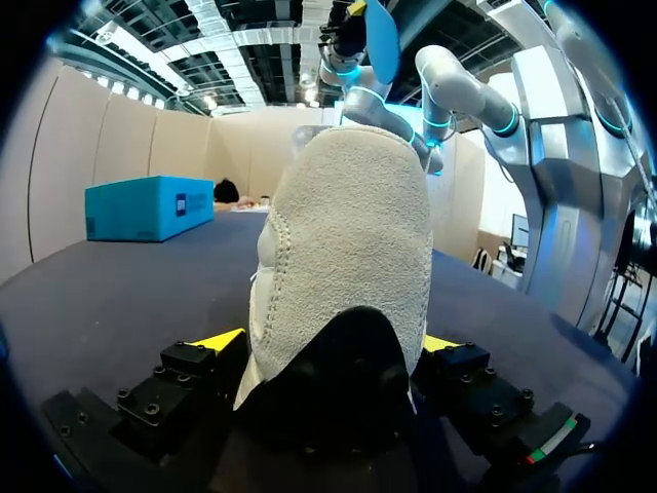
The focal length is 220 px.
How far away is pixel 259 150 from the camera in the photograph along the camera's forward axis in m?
2.221

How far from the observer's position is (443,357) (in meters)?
0.065

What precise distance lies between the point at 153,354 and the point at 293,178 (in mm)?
149

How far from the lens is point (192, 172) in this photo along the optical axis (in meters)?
2.207

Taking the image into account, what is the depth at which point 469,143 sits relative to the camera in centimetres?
218.3

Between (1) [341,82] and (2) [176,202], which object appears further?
(1) [341,82]

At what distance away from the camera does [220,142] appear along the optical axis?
2.228m

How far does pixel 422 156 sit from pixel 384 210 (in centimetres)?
71.3

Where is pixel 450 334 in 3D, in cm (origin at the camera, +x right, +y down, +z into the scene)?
(11.0, 7.4, 16.1)

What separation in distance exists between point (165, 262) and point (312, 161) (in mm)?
321

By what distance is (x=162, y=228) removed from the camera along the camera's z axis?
36.4 cm

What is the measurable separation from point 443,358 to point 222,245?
400 mm

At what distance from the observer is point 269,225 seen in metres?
0.063

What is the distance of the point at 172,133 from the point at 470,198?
3806mm

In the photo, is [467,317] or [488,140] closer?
[467,317]

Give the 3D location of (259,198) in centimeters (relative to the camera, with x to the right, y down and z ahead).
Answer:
(-76.8, -60.5, 234.4)

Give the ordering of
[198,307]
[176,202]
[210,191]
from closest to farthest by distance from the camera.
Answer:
1. [198,307]
2. [176,202]
3. [210,191]

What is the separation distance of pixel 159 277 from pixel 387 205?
280mm

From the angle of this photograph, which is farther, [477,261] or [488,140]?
[477,261]

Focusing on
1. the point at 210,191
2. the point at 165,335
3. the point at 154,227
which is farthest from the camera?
the point at 210,191

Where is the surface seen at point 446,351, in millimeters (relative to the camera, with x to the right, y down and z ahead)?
(48, 40, 71)

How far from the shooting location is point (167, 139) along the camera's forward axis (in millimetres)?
1740

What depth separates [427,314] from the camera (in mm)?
196
